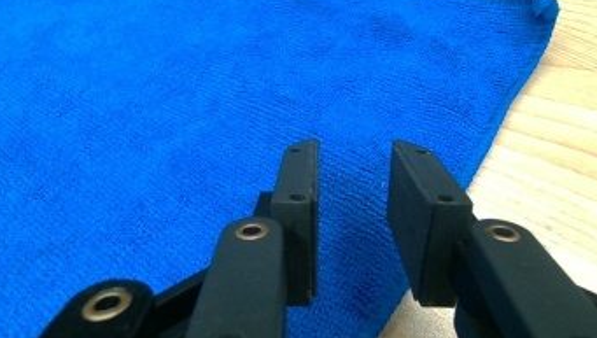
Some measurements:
Give me the range from the camera to the spot at pixel (533, 37). About 158 millimetres
Where in the image do you see the cloth, and how far from the camera (in mm)? If something is missing from the image, reply 'none'. (170, 81), 177 millimetres
Does the spot at pixel (505, 72) or the spot at pixel (100, 2) sit farther from the camera? The spot at pixel (100, 2)
